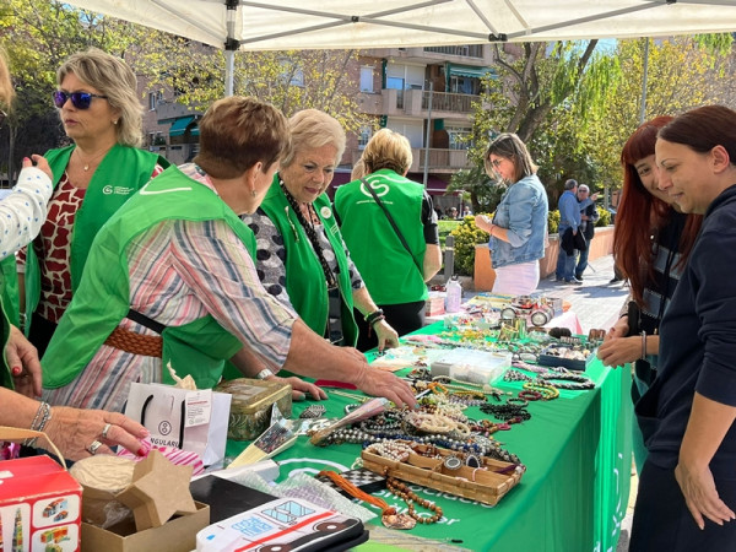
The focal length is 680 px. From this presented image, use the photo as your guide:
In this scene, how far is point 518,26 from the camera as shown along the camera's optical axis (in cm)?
497

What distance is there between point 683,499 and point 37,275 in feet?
7.95

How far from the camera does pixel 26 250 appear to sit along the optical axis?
108 inches

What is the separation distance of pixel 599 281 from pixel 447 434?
12125 mm

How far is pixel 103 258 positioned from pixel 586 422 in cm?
170

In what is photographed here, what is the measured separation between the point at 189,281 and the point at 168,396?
362mm

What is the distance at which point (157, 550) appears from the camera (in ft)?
3.31

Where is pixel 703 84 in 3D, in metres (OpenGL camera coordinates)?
(10.13, 5.79, -20.64)

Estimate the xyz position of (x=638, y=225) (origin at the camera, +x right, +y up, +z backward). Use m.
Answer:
(1.02, 0.19, -2.59)

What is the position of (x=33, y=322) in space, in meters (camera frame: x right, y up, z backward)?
(-1.38, -0.19, -2.82)

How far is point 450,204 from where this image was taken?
116 ft

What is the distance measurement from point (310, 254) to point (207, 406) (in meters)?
1.27

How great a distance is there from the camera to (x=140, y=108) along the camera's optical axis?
301 centimetres

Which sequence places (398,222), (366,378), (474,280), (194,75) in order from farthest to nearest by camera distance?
(194,75), (474,280), (398,222), (366,378)

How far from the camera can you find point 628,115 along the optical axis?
20922 millimetres

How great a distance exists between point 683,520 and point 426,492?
2.56 feet

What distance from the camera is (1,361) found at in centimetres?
167

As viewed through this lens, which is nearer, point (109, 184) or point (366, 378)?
point (366, 378)

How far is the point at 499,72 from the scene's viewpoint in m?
19.3

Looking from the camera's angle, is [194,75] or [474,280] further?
[194,75]

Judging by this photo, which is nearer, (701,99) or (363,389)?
(363,389)

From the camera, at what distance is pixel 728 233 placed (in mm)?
1640

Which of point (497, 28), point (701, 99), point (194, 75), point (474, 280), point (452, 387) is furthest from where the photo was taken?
point (701, 99)
